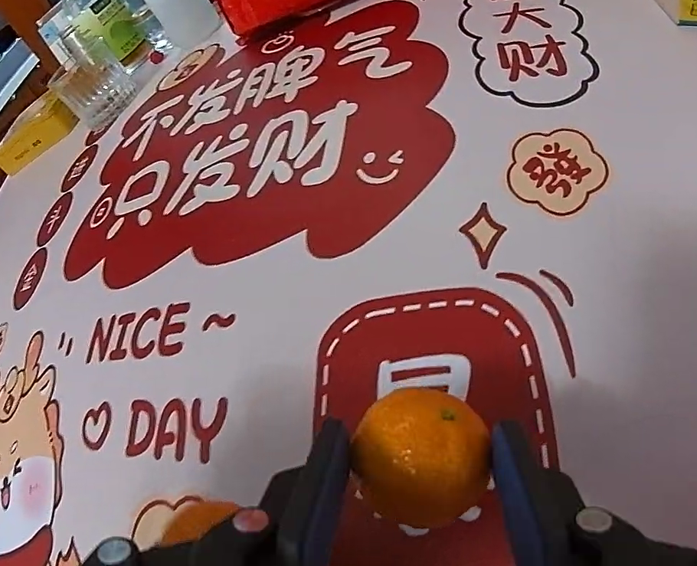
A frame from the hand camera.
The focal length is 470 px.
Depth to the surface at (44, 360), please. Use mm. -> Approximately 295 mm
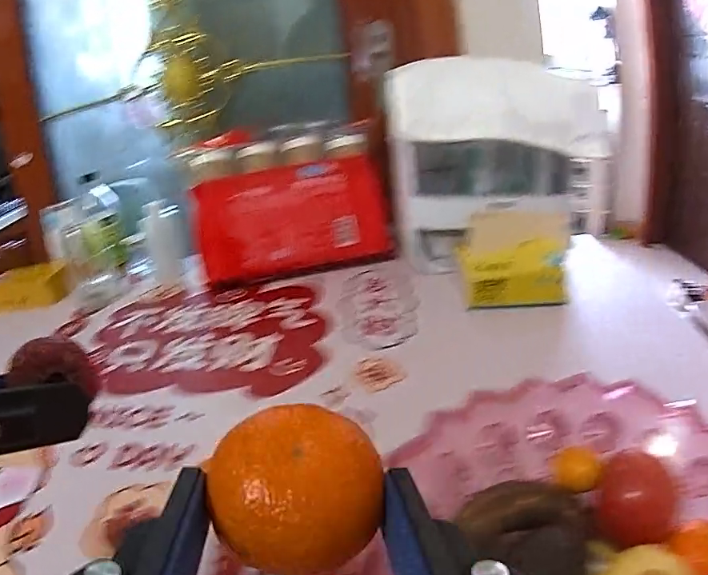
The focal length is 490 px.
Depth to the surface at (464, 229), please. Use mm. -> Approximately 649 mm
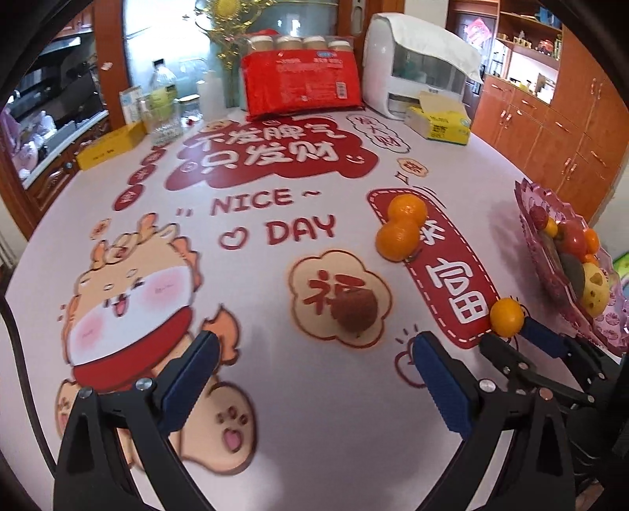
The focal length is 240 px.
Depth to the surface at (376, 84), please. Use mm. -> Approximately 448 mm
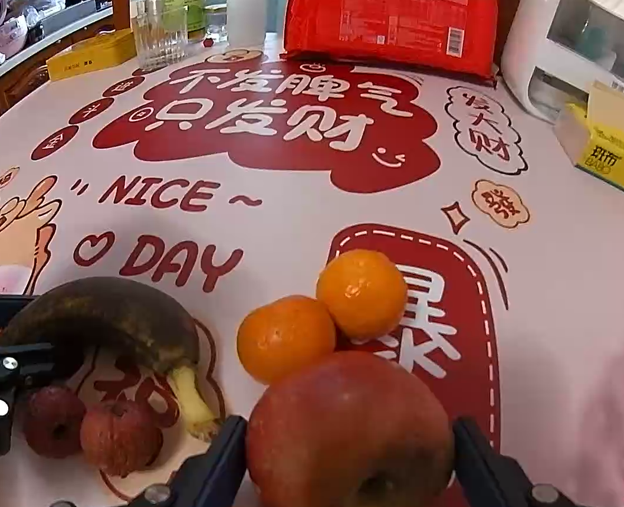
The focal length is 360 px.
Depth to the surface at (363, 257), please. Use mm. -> Approximately 152 mm
